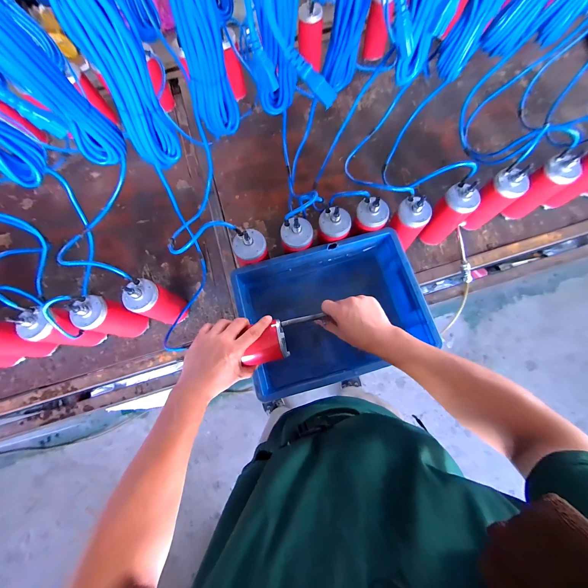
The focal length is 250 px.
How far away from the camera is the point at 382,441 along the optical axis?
0.345 meters

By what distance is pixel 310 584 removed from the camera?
0.193 metres

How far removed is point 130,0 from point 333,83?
428 millimetres

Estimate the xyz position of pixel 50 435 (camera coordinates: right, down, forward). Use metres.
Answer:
(-1.283, 0.745, 1.339)

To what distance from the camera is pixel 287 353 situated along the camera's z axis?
0.499 metres

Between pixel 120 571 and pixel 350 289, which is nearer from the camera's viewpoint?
pixel 120 571

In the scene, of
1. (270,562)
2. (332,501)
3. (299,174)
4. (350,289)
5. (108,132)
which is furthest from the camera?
(299,174)

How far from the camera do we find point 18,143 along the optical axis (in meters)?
0.412

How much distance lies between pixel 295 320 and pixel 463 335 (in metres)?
1.329

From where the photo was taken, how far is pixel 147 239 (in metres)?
0.771

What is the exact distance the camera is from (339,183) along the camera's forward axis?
2.541ft

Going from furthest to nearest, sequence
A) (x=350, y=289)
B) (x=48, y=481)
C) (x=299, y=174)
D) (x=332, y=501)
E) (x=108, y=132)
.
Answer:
(x=48, y=481) → (x=299, y=174) → (x=350, y=289) → (x=108, y=132) → (x=332, y=501)

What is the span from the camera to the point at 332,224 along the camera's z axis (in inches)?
22.64

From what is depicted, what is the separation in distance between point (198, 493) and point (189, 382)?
1.216m

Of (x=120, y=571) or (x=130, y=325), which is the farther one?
(x=130, y=325)

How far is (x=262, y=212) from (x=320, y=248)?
28.9 cm

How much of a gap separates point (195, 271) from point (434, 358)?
64.0cm

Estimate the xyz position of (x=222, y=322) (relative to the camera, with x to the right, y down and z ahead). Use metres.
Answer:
(-0.134, 0.053, 0.477)

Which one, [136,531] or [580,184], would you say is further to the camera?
[580,184]

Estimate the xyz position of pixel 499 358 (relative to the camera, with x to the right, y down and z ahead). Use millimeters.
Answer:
(1107, 349, 1365)

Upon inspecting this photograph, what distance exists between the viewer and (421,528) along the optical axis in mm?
205

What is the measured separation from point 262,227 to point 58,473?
1.614 m

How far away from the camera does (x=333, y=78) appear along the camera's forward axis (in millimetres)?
470
